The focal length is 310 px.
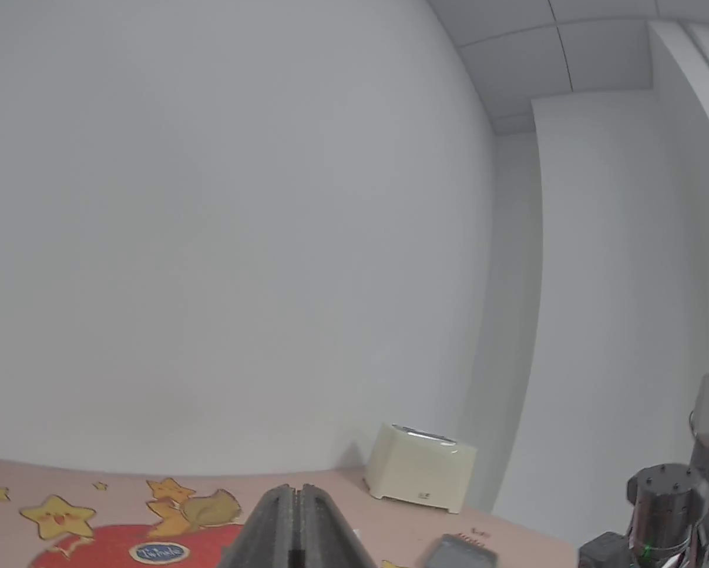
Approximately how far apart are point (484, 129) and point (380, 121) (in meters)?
1.30

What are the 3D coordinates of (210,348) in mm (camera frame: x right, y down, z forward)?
(-224, 100, 436)

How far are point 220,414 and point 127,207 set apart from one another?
0.36 meters

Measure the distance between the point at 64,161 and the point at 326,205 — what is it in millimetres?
491

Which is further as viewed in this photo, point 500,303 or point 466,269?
point 500,303

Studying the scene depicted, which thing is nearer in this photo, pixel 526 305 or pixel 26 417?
pixel 26 417

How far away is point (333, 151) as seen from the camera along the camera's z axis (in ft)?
2.26

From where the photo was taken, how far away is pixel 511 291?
5.020 feet

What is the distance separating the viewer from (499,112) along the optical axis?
1881 mm

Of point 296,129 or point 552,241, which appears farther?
point 552,241

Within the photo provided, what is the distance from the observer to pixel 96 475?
0.26 metres

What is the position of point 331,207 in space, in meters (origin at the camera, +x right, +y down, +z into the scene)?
(-0.048, -0.167, 0.675)

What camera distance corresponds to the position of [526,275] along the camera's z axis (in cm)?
153.5

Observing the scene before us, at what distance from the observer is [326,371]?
0.65 m

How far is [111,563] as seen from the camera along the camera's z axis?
0.14 m

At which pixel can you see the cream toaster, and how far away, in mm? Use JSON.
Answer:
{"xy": [420, 465], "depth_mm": 595}

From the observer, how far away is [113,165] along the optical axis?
32.8cm

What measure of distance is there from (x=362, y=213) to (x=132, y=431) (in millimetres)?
665
